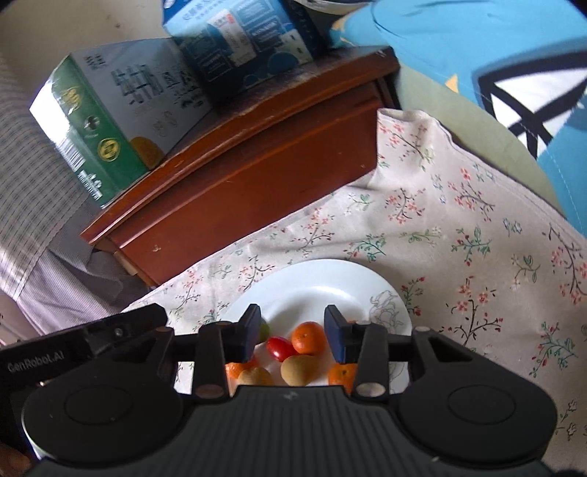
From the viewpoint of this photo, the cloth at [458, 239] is 9 inches away.
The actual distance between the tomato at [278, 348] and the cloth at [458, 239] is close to 8 inches.
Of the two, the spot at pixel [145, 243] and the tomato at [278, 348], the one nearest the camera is the tomato at [278, 348].
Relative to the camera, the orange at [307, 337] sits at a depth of 8 inches.
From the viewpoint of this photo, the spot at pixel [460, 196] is 8 inches away.
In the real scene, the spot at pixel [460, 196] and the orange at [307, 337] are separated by 7 inches, point to point.
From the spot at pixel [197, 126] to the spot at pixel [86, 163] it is 7 inches.
